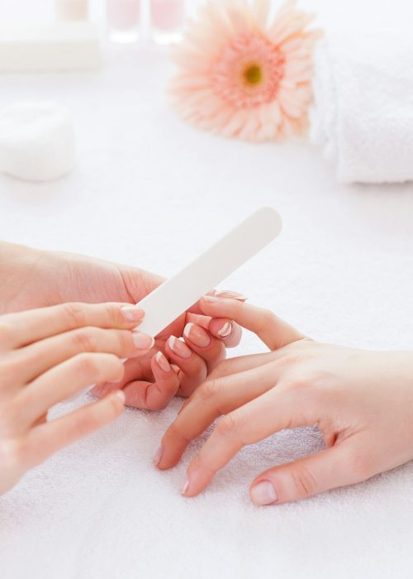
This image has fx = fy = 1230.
How wide should I open the fingers to get around the nail file at (206, 271)? Give it in mm. Return JSON. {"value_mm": 18}
Please tell me the depth of the nail file at (206, 271) as seen from the camera. Give it in mm. Return JSON. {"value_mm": 681}
